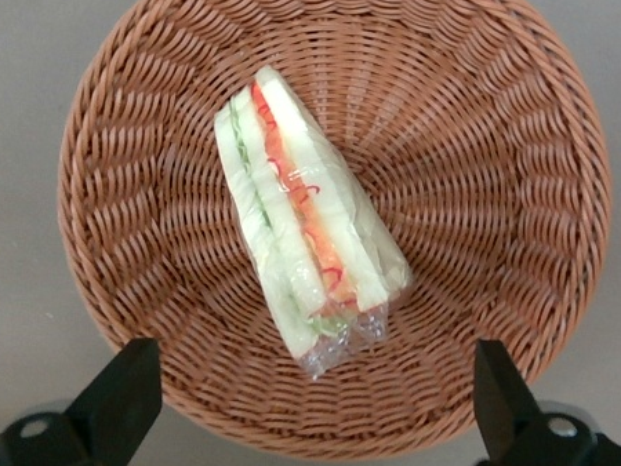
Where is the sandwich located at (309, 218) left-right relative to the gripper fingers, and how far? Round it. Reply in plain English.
I'd say 0.01 metres left.
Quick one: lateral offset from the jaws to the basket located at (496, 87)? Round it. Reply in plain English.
That's 0.09 metres right.
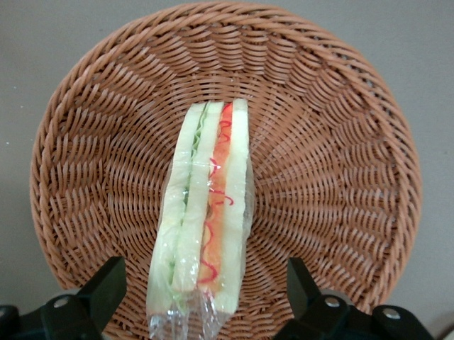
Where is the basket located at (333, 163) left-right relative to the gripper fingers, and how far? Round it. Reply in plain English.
I'd say 0.10 metres right.
